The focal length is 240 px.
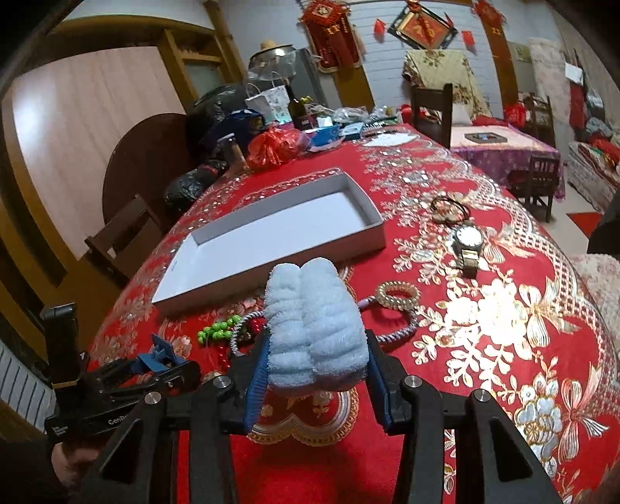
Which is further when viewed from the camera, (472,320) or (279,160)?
(279,160)

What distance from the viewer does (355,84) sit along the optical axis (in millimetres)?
2011

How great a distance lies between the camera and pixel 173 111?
1.261 m

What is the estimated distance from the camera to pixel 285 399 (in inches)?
6.89

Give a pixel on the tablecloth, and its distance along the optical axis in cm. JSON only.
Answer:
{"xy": [500, 365], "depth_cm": 12.9}

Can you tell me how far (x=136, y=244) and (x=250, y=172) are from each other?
59.5 centimetres

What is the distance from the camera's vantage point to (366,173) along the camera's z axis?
466 mm

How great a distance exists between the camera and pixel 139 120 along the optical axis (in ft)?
3.191

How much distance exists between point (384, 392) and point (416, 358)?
10.9 centimetres

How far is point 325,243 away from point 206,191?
32.13 inches

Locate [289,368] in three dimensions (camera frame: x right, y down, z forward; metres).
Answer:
(-0.010, 0.041, 0.099)

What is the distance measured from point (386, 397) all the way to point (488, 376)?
122mm

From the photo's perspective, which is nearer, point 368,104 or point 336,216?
point 336,216

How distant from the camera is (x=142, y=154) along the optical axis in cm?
98.6

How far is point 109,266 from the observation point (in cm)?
70.1

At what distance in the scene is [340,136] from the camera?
2.426ft

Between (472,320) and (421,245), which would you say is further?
(421,245)

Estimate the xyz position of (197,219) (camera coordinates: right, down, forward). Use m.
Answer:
(-0.336, -0.166, 0.635)
